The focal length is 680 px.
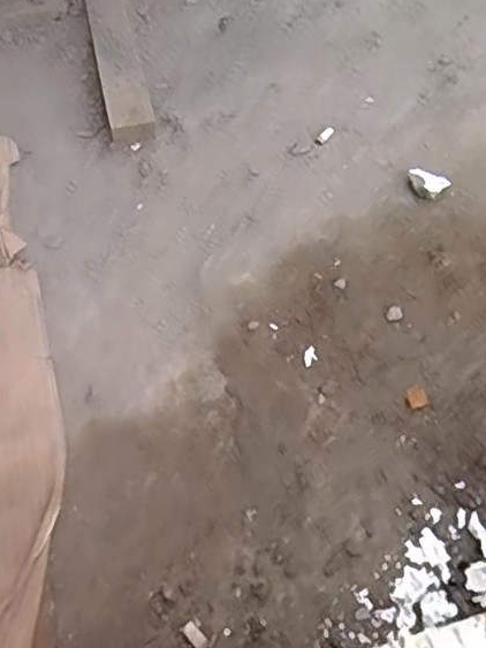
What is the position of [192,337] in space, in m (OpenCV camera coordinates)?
(-0.050, 0.012, 0.674)

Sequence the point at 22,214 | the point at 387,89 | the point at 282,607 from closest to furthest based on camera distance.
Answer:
the point at 282,607 < the point at 22,214 < the point at 387,89

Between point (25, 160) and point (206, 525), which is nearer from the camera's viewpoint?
point (206, 525)

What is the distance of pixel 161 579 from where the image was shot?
1.836 feet

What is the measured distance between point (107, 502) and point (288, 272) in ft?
0.92

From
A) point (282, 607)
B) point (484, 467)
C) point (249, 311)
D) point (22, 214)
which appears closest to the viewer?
point (282, 607)

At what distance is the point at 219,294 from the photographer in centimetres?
69.4

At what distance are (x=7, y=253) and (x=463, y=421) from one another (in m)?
0.48

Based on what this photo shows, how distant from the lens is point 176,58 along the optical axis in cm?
90.9

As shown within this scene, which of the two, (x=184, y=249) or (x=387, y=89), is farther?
(x=387, y=89)

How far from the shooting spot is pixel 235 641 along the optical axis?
0.53 m

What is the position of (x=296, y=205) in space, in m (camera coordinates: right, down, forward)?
(0.060, -0.134, 0.761)

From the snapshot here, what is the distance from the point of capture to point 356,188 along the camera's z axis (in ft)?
2.54

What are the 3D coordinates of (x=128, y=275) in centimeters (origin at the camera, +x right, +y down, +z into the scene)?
(-12.1, -5.2, 71.4)

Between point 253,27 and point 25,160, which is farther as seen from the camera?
point 253,27

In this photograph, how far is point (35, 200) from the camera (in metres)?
0.76

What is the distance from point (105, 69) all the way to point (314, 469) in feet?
1.86

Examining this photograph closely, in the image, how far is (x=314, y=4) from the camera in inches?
37.76

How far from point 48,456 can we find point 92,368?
9.0 centimetres

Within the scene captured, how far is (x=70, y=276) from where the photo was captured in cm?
71.7

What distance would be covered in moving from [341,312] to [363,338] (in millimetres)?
34

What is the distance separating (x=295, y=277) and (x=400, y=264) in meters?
0.11

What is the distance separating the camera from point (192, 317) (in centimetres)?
68.5
